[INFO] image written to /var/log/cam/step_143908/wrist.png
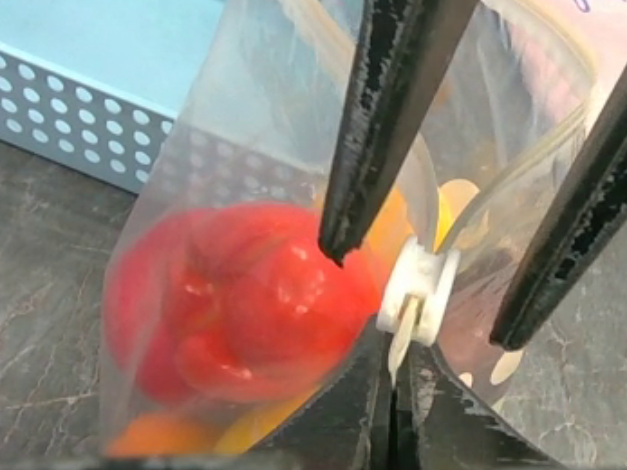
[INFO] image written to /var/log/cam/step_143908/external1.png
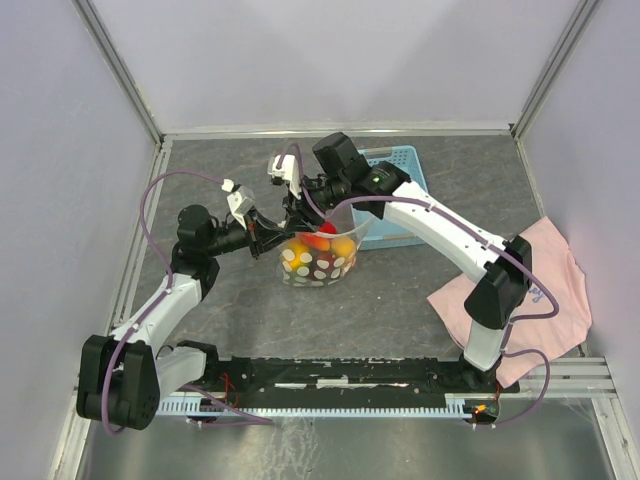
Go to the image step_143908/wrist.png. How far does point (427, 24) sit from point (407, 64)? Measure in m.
0.006 m.
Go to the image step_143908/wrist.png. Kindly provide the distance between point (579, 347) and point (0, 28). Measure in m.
0.414 m.
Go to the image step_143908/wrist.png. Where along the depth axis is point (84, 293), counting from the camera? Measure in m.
0.375 m.
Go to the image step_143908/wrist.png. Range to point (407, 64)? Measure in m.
0.094 m.
